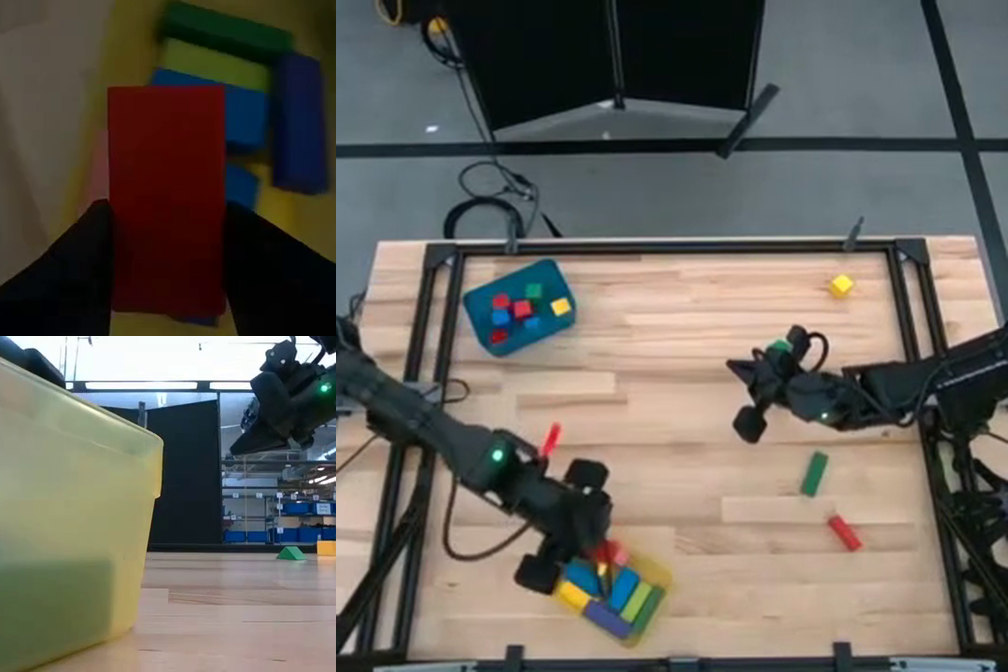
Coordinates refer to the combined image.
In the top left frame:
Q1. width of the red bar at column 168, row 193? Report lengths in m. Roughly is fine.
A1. It measures about 0.03 m.

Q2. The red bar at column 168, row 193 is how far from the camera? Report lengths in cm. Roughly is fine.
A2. 9 cm, roughly.

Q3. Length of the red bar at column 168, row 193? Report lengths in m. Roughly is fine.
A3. My estimate is 0.06 m.

